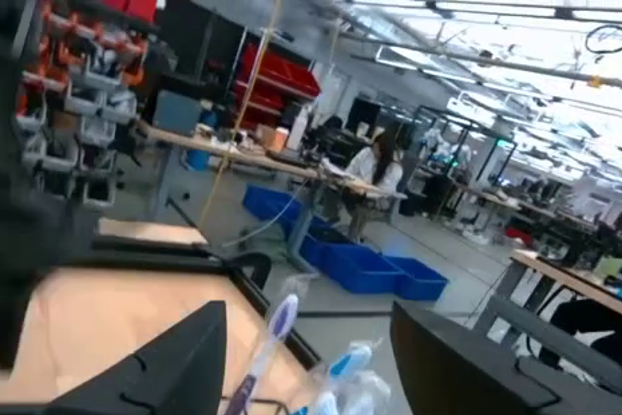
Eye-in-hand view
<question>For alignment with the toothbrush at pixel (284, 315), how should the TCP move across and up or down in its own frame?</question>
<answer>Right by 0.001m and down by 0.092m.</answer>
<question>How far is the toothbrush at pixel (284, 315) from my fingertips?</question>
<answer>About 0.184m.</answer>
